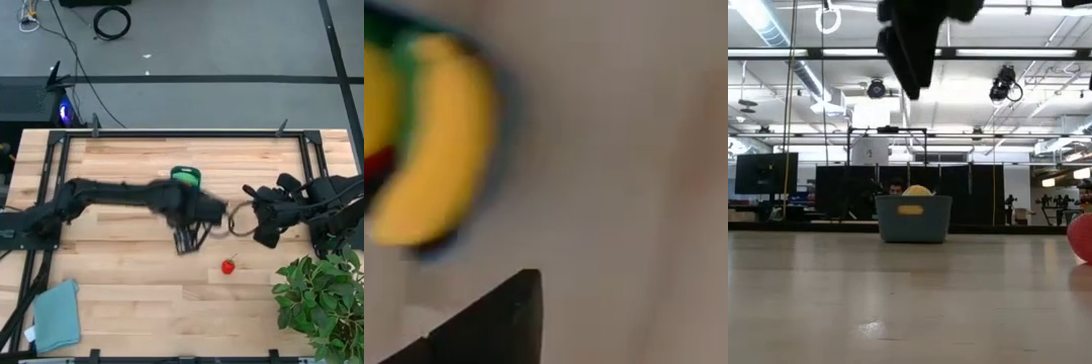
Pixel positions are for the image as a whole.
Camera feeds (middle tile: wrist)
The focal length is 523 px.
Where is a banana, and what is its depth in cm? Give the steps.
Position in the image: (435, 139)
Opposite edges: (418, 247), (462, 45)
Apparent span = sqrt((462 - 418)^2 + (247 - 45)^2) = 207 px
Real span ≈ 8.8 cm
Depth = focal length * real span / apparent span = 523 * 8.8 / 207 = 22.2 cm
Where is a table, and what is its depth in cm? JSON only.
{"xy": [648, 334], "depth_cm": 28.8}
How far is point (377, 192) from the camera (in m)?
0.252
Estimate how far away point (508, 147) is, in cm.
27.3
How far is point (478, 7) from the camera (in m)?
0.259
